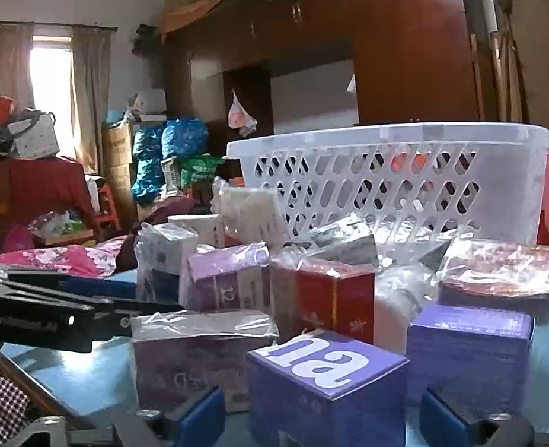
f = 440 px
which one closer to camera, the point at (x=57, y=17) or the point at (x=430, y=85)? the point at (x=430, y=85)
The point at (x=501, y=345) or the point at (x=122, y=183): which one is farther away from the camera? the point at (x=122, y=183)
Say which is nearer to the lens: the point at (x=220, y=135) or the point at (x=402, y=5). the point at (x=402, y=5)
I'd like the distance from the camera to the point at (x=541, y=71). about 235 cm
